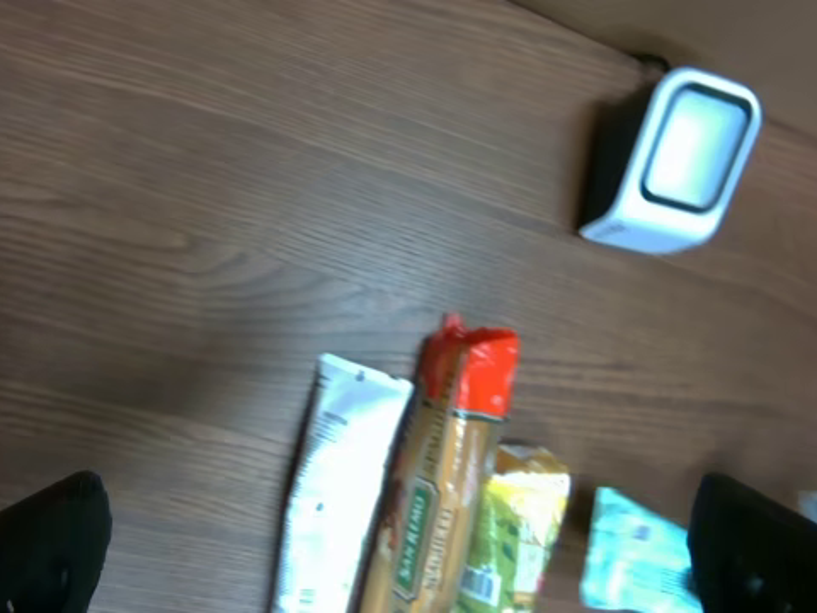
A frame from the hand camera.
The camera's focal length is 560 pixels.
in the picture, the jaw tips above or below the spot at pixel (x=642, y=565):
above
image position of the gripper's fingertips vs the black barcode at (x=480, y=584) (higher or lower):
higher
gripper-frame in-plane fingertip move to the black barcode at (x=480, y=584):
2.5 inches to the right / 10.8 inches down
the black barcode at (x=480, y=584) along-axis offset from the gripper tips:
7.6 inches
